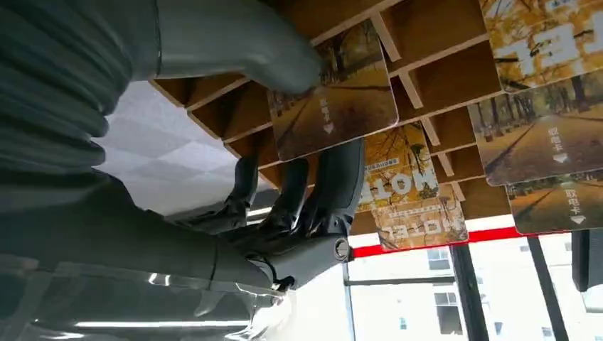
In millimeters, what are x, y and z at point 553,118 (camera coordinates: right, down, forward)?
(98, -21, 119)

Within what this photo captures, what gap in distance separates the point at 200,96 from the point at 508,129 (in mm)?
132

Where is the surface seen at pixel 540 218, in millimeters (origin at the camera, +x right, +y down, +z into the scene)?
(120, 23, 154)

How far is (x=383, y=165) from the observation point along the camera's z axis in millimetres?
155

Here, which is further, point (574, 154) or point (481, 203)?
point (481, 203)

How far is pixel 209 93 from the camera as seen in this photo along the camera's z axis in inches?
5.25

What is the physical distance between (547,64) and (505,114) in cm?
4.1

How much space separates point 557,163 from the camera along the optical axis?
119mm

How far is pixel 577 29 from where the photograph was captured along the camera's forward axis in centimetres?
8.5

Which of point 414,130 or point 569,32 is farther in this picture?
point 414,130

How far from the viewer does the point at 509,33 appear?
92mm

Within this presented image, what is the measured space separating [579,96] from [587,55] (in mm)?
39

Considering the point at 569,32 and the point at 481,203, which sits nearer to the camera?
the point at 569,32

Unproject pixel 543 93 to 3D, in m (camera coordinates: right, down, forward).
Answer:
(0.095, -0.031, 0.120)

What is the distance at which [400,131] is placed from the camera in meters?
0.15

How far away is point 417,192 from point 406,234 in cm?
5.1

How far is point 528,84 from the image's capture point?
3.59 inches

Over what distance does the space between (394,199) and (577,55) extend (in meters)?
0.09

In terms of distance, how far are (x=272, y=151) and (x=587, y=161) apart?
137 mm

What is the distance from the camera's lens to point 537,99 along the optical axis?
121mm

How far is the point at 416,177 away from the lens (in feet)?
0.48
